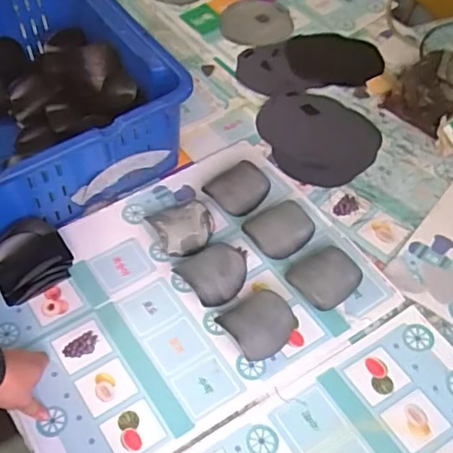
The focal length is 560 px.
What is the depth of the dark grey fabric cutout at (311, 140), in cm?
97.3
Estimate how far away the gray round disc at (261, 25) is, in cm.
115.1
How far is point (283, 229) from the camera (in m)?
0.815
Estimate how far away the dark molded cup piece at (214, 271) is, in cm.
80.8
